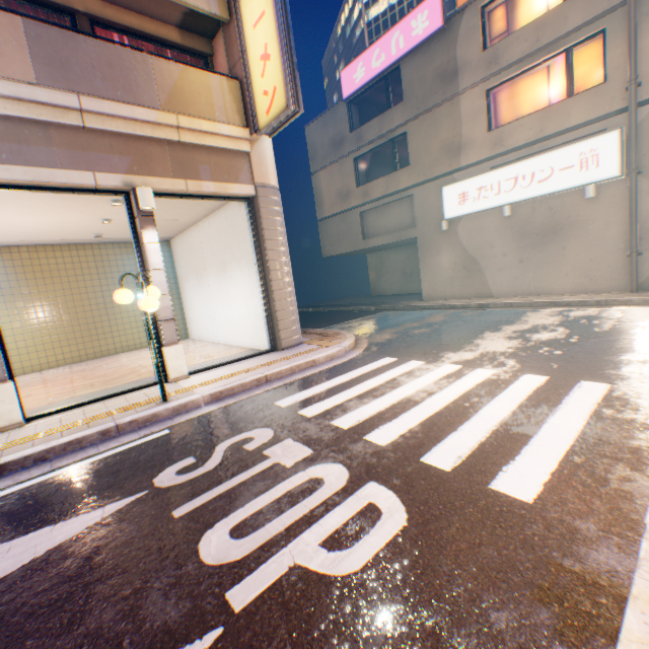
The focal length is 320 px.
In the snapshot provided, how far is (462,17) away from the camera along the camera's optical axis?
1311cm

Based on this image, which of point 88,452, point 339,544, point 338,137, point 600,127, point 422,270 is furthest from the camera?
point 338,137

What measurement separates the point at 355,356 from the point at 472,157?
1118 centimetres

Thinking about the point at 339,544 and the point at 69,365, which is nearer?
the point at 339,544

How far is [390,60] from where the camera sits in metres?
15.6

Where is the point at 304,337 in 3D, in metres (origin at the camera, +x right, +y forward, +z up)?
(-0.67, 10.92, -0.43)

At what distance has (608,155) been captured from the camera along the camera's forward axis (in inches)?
414

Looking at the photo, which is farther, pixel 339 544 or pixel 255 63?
pixel 255 63

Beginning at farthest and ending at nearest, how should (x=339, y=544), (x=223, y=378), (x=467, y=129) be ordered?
1. (x=467, y=129)
2. (x=223, y=378)
3. (x=339, y=544)

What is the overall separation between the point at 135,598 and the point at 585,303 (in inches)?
516

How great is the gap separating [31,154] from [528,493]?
8796 mm

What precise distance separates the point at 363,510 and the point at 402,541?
0.45 metres

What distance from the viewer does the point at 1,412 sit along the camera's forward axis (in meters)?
5.58

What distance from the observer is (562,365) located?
5641 mm

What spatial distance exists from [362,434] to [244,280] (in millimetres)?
6911

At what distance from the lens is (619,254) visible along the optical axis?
10953mm

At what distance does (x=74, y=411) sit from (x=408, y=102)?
58.3 feet

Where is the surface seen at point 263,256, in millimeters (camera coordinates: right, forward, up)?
(-1685, 8914, 1880)

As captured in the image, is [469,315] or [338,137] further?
[338,137]

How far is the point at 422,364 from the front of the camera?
6812 millimetres

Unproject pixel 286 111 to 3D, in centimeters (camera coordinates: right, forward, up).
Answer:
(-81, 688, 453)

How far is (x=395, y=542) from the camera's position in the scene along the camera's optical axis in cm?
248

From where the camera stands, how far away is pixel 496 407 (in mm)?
4445
